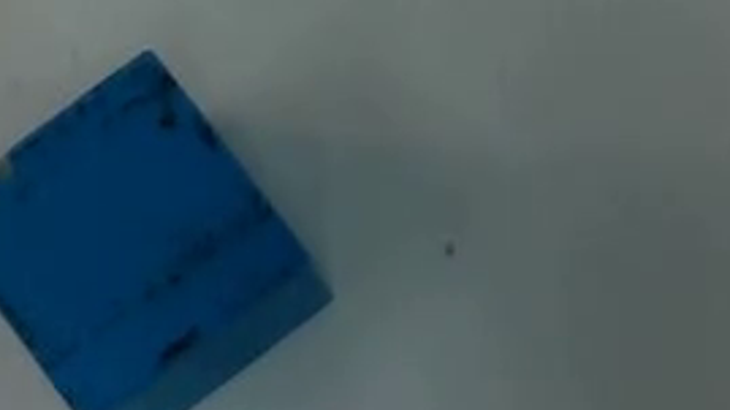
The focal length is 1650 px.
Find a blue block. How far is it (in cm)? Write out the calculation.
Pixel: (120, 237)
Edges: (39, 130), (224, 377)
Size in the image = sqrt((224 - 39)^2 + (377 - 130)^2) = 309 px
Real size: about 5.8 cm
Depth = focal length * real size / size in the image = 1650 * 5.8 / 309 = 31.0 cm
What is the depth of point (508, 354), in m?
0.329
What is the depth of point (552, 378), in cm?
32.8
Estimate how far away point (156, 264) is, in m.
0.287
